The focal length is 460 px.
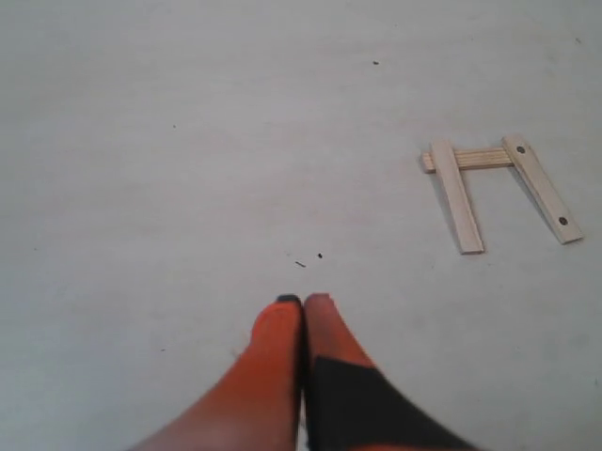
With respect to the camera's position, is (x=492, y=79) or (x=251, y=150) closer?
(x=251, y=150)

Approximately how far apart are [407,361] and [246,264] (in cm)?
13.6

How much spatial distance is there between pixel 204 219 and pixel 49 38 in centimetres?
26.6

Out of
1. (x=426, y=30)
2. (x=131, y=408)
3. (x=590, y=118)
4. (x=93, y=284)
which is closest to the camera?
(x=131, y=408)

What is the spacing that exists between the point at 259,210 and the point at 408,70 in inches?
9.54

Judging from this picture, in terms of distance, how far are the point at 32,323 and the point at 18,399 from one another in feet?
0.160

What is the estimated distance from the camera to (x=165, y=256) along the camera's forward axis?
0.353 meters

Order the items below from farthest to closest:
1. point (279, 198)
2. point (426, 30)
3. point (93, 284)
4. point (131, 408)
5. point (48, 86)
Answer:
point (426, 30) → point (48, 86) → point (279, 198) → point (93, 284) → point (131, 408)

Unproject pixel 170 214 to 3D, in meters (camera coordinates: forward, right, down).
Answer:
(0.373, -0.104, 0.008)

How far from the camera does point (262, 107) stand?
448mm

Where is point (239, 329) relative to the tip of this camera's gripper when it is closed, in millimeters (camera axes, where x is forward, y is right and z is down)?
(209, -44, 57)

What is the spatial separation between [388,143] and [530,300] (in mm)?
181

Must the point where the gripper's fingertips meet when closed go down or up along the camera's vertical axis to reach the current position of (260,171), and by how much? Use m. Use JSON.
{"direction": "up", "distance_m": 0.061}

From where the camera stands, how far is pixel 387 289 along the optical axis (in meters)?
0.356

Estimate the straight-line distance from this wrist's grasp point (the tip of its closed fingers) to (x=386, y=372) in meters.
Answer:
0.227

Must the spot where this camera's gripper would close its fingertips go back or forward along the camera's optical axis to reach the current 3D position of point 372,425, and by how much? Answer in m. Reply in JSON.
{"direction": "back", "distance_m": 0.055}

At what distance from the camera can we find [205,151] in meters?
0.411

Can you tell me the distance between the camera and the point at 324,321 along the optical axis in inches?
3.91

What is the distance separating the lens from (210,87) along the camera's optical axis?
1.494 feet

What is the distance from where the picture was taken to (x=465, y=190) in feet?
1.369

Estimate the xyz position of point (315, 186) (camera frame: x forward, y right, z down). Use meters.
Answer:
(0.403, 0.014, -0.016)

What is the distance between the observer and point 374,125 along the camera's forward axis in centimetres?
45.1

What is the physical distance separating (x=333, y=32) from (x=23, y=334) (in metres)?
0.415

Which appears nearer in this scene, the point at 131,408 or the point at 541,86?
the point at 131,408

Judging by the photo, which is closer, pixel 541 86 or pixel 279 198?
pixel 279 198

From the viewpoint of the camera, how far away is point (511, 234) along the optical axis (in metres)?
0.397

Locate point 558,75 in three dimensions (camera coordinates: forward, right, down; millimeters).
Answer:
(521, 288, -144)
